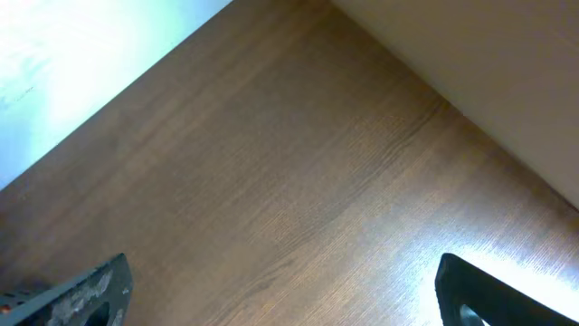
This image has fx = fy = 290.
Depth-wise, the point at (x=431, y=14) or the point at (x=173, y=115): which comes first?
Answer: The point at (x=431, y=14)
What's the distance from my viewpoint to the point at (x=16, y=199)?
Answer: 48.8 centimetres
Is the point at (x=413, y=259) less than 20 centimetres away from where the picture was taken?
Answer: No
depth from camera for the point at (x=289, y=153)
Answer: 49.1 centimetres
